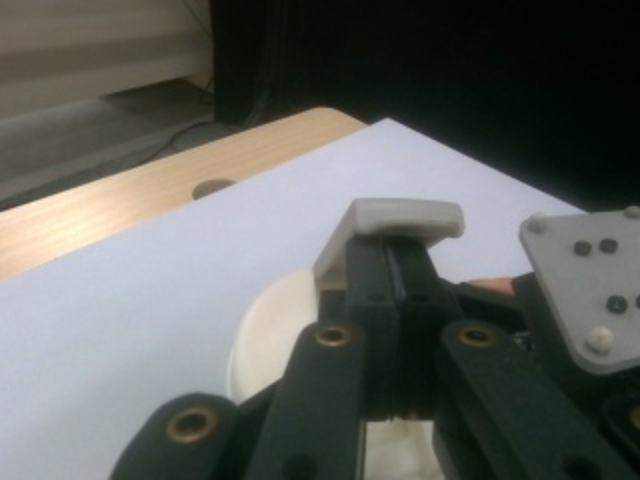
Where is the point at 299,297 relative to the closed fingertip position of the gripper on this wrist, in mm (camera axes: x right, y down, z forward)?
(-21, 11, 29)

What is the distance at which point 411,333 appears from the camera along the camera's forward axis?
8.1cm

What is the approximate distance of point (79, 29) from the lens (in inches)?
51.34

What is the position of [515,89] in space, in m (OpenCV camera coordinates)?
(0.326, -0.252, 0.709)

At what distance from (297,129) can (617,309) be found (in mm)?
479

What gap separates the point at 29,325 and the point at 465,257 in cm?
31.3

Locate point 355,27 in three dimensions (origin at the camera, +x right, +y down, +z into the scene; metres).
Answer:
(0.079, -0.476, 0.964)

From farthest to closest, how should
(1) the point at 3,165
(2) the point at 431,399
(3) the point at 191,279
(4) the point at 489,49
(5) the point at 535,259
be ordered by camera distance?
1. (1) the point at 3,165
2. (4) the point at 489,49
3. (3) the point at 191,279
4. (5) the point at 535,259
5. (2) the point at 431,399

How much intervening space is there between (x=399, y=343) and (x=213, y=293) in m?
0.236

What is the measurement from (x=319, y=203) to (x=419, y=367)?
31.8 cm

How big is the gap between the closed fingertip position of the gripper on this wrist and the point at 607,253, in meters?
0.065

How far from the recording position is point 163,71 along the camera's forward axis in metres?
1.584

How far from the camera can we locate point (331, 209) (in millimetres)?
388

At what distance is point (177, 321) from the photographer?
0.278 meters

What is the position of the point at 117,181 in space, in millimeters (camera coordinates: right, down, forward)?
(-191, -56, 418)

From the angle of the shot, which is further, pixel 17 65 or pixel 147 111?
pixel 147 111

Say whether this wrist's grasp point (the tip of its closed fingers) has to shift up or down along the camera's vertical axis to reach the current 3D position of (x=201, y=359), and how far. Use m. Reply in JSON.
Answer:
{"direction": "down", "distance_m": 0.063}

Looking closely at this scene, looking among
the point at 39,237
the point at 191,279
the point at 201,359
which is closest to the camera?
the point at 201,359

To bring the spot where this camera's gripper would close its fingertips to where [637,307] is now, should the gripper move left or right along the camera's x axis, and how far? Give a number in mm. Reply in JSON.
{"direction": "right", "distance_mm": 63}

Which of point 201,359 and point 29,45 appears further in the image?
point 29,45

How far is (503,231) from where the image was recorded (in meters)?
0.396

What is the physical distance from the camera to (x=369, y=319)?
3.16 inches

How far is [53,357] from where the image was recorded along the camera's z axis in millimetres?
250

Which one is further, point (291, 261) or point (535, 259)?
point (291, 261)

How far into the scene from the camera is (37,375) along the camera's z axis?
0.241 metres

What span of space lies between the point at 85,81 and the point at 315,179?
1305 mm

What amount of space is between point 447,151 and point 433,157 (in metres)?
0.028
